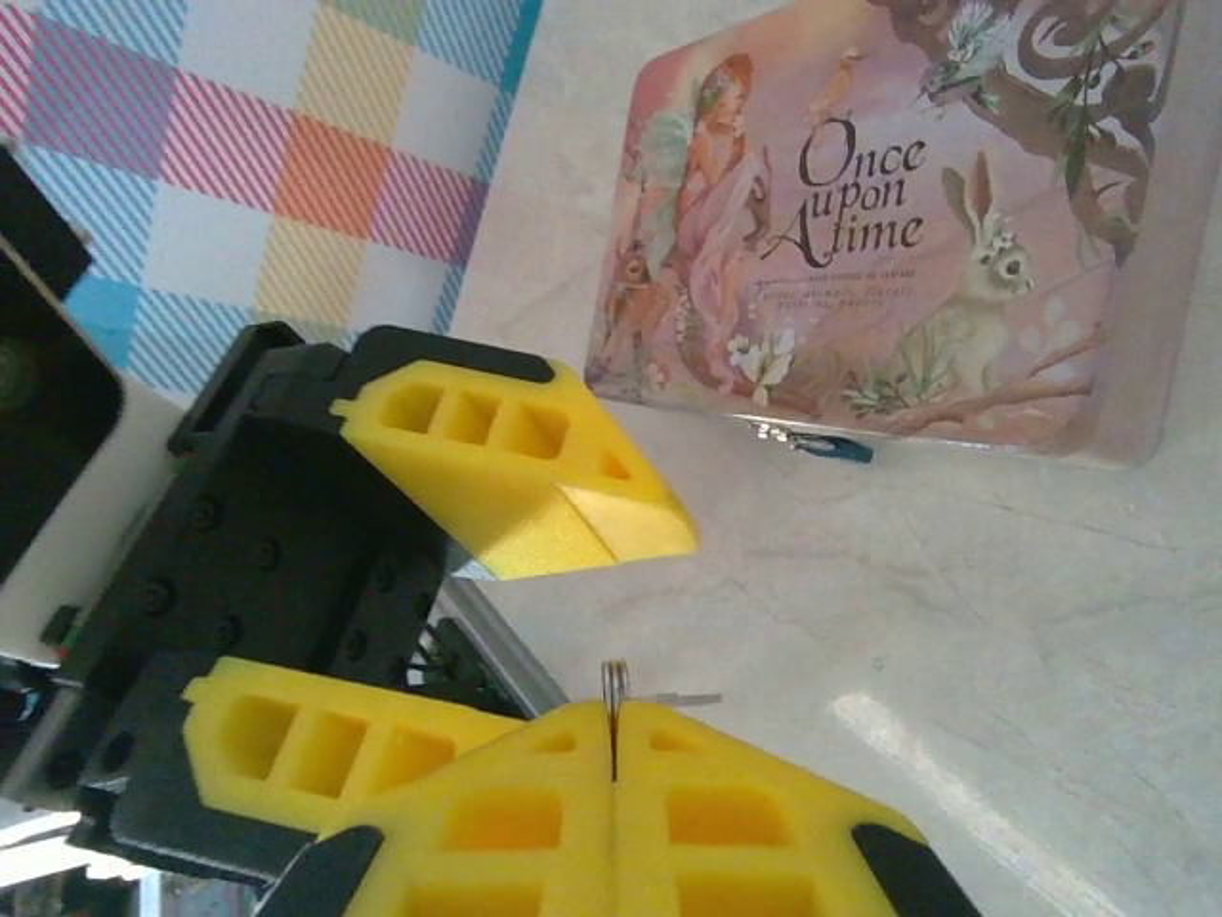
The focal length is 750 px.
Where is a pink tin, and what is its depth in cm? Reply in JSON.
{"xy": [898, 230], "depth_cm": 27.1}
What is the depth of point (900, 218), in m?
0.271
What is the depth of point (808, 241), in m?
0.303
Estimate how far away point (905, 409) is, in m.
0.262
